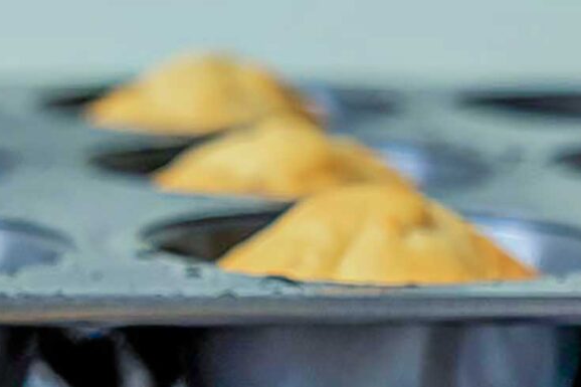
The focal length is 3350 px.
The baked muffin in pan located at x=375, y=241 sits 56.7 centimeters from the camera.
